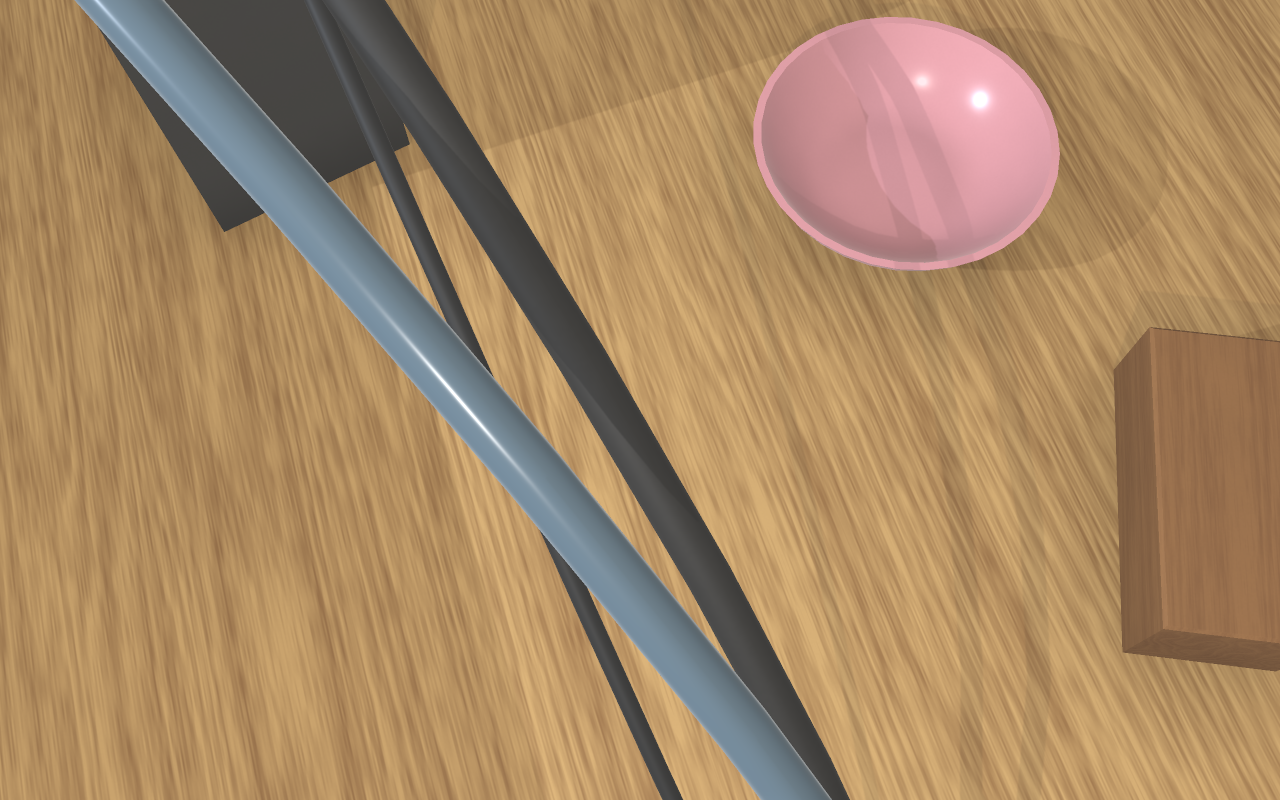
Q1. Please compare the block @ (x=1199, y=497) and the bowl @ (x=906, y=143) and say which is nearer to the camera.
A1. the block

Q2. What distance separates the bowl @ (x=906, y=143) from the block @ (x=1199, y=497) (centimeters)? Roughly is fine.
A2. 18 cm

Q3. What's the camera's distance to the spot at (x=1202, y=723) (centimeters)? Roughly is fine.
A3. 39 cm

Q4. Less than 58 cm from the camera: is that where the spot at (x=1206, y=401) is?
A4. yes

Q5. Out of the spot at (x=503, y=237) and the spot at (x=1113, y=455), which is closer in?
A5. the spot at (x=503, y=237)

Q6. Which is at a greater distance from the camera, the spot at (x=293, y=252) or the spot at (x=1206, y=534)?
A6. the spot at (x=293, y=252)

